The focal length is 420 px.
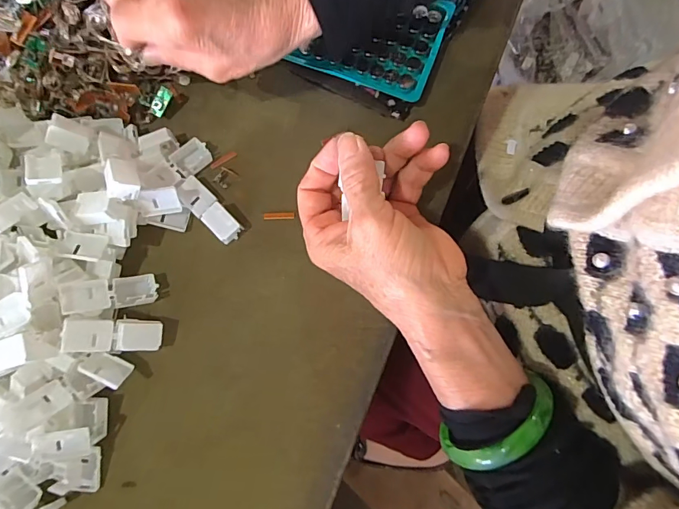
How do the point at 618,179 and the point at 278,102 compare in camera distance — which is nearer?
the point at 618,179

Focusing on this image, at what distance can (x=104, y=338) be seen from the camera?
10.27 inches

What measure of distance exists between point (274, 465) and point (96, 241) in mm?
185

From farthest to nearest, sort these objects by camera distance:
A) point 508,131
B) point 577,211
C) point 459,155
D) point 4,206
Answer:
point 508,131, point 459,155, point 4,206, point 577,211

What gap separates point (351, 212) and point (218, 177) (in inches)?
4.94

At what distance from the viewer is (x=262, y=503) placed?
261 mm

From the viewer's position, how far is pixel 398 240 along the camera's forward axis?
0.223 metres

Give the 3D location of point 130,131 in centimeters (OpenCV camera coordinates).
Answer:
(-15.4, -9.0, 30.8)

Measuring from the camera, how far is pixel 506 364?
0.255m

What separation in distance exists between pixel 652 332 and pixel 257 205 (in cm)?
23.9

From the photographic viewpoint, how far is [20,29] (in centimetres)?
27.7

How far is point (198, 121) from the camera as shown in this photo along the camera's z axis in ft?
1.057

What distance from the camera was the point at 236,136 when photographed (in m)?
0.322

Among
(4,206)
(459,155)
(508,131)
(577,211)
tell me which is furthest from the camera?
(508,131)

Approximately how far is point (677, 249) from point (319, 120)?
0.782 ft

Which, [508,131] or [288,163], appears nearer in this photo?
[288,163]

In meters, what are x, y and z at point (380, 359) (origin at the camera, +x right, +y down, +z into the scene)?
(0.027, 0.070, 0.279)

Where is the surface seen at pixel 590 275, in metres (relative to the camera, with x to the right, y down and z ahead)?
(0.134, 0.011, 0.229)

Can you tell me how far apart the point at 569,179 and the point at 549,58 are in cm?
88.9

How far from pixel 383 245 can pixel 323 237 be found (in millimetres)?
44

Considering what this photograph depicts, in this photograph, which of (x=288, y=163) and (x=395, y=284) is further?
(x=288, y=163)

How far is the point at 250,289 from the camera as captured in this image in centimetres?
29.2

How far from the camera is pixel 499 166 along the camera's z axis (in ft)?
1.216
